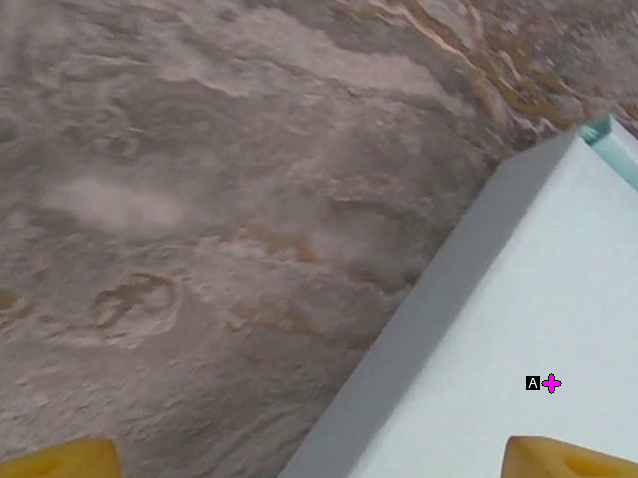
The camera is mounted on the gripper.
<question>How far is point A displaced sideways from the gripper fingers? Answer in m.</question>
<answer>My estimate is 0.052 m to the right.</answer>
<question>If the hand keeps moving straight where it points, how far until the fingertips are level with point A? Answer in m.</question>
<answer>0.040 m.</answer>
